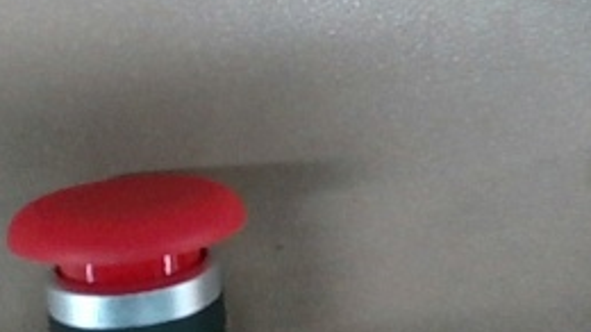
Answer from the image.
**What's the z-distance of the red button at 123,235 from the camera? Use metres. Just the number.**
0.139

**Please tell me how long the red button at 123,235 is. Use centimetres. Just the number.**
3.9

